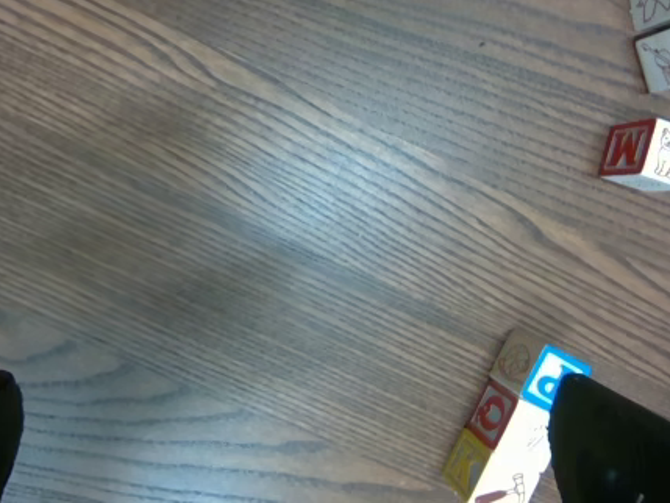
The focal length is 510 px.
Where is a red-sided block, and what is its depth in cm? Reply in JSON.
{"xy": [497, 403], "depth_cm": 26.4}
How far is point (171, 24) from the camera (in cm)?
25.1
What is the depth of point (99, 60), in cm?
24.7
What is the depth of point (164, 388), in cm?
26.0
